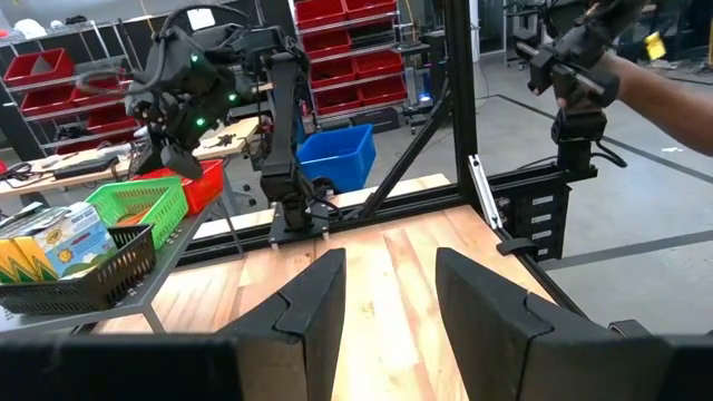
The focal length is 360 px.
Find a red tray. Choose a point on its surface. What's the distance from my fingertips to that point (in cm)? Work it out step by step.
Where the fingertips would meet: at (393, 266), depth ≈ 11.0 cm
Red tray: at (18, 78), depth ≈ 391.8 cm
Forward = object depth - fingertip depth = 391.8 - 11.0 = 380.8 cm
Right of the fingertips ≈ -374.5 cm
Down from the fingertips ≈ -139.0 cm
Distance = √(forward² + right² + down²) = √(380.8² + (-374.5)² + (-139.0)²) = 551.9 cm
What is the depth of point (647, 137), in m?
2.863
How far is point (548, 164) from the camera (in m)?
0.811
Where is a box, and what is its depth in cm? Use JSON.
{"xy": [56, 238], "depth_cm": 37.1}
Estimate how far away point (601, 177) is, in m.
2.459
